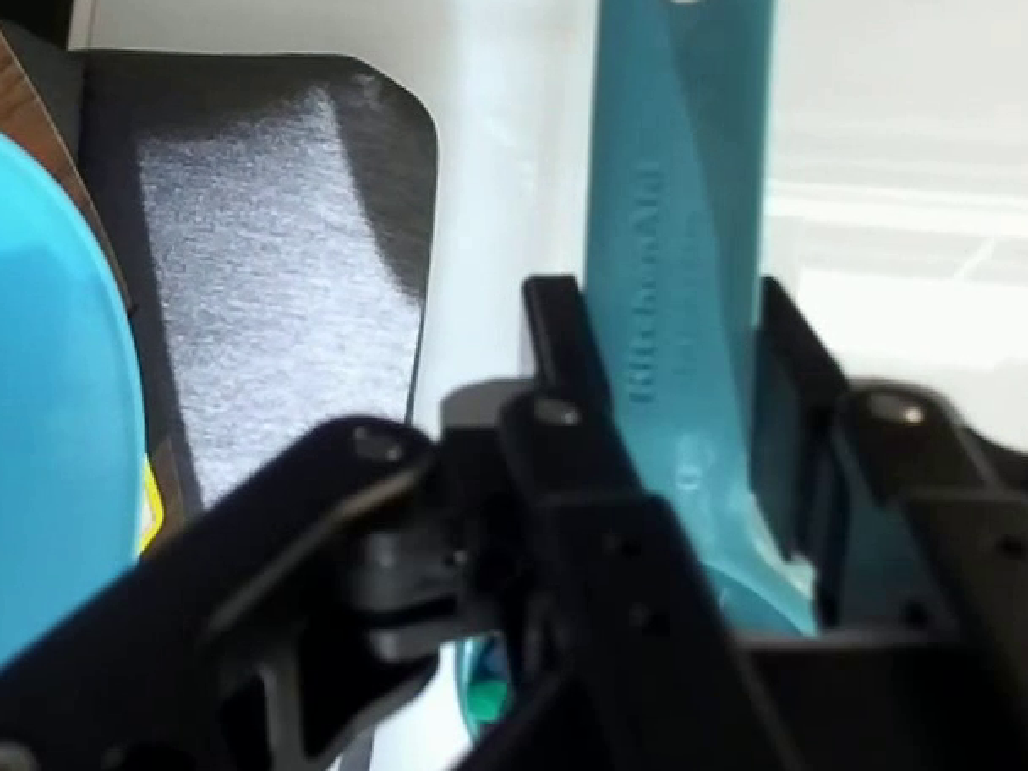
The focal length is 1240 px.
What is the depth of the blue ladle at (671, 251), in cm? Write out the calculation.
True span: about 2.2 cm
Endpoints: (586, 256), (760, 246)
Span in pixels = sqrt((760 - 586)^2 + (256 - 246)^2) = 174 px
Distance from the camera = focal length * true span / span in pixels = 1240 * 2.2 / 174 = 15.7 cm
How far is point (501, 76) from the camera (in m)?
1.39
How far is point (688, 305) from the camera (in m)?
0.16
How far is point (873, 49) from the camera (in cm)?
125.5
